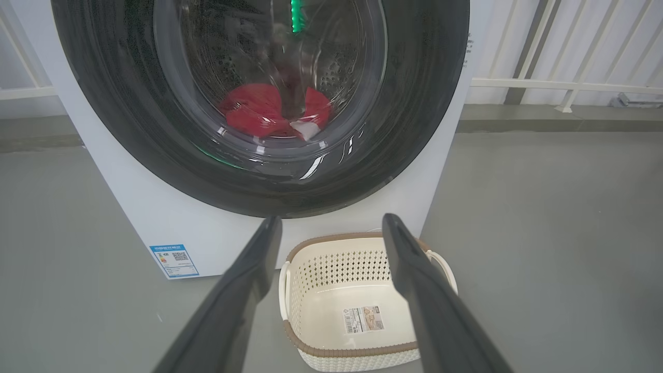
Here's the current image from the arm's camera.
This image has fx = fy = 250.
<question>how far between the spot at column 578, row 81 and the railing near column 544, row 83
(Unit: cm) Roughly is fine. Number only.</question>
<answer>18</answer>
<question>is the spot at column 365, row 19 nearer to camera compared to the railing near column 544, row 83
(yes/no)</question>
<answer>yes</answer>
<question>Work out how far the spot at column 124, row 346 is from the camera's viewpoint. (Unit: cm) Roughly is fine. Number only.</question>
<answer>49</answer>
